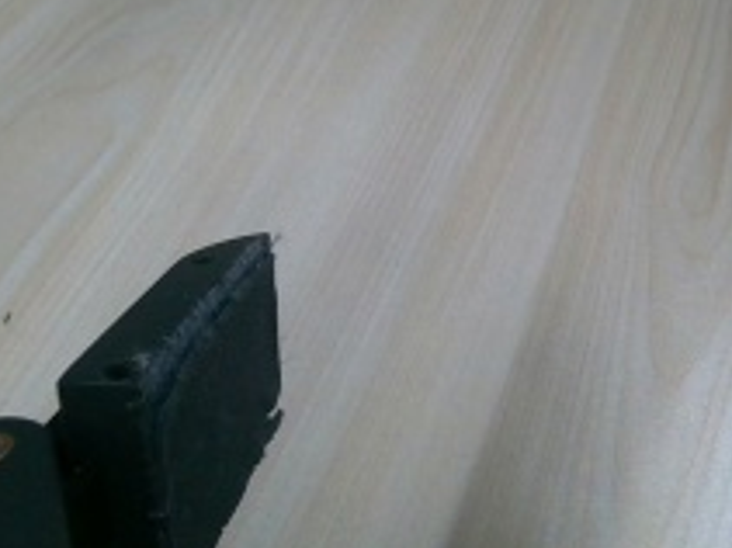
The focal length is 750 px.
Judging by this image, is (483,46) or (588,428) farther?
(483,46)

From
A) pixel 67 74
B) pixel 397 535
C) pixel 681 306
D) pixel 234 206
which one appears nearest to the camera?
pixel 397 535

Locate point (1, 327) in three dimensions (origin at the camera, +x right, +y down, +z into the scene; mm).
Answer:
(-84, 12, 188)

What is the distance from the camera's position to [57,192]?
0.679 feet

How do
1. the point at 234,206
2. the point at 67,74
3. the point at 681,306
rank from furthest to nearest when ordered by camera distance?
the point at 67,74 > the point at 234,206 > the point at 681,306

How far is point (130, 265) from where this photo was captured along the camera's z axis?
195 mm

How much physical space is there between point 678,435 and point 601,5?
14.6 cm

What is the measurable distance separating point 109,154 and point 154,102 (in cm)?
2.1

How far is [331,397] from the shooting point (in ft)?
0.575

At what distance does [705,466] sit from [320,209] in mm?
113

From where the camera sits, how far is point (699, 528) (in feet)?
0.511

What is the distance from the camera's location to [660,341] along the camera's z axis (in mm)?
178

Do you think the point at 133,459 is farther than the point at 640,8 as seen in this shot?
No

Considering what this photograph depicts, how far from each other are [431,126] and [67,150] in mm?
99

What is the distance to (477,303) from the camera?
185 mm

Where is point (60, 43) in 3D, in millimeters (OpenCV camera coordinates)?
(-90, -69, 235)

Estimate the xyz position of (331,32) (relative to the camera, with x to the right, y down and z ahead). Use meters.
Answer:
(-0.010, -0.075, 0.234)

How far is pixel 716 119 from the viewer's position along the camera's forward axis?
0.212 meters

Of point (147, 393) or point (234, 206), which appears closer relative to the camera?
point (147, 393)

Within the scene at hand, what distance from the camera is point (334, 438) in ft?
0.559

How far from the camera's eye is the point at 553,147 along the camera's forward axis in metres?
0.209

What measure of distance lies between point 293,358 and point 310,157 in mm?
60

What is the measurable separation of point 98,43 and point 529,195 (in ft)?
0.450
